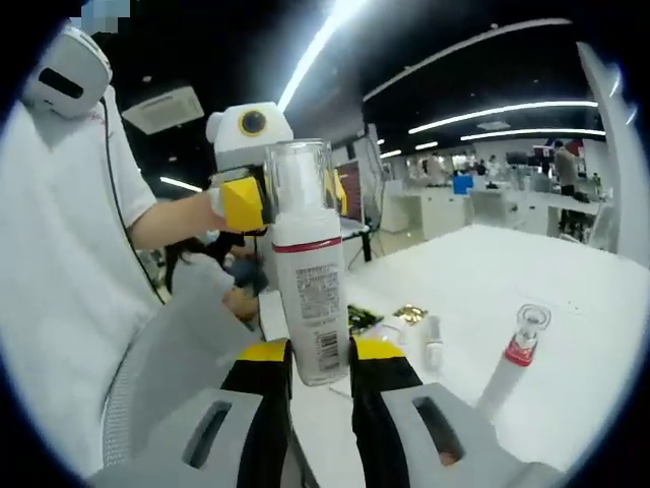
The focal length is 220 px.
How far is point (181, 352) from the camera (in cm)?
21.8
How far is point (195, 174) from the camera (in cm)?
409.1
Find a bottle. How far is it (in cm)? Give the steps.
Pixel: (306, 223)
Opposite edges: (276, 266), (344, 257)
Span in pixels = sqrt((344 - 276)^2 + (266 - 257)^2) = 69 px
Actual span: about 2.7 cm
Distance = focal length * actual span / span in pixels = 220 * 2.7 / 69 = 8.6 cm
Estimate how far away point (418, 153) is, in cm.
473.1
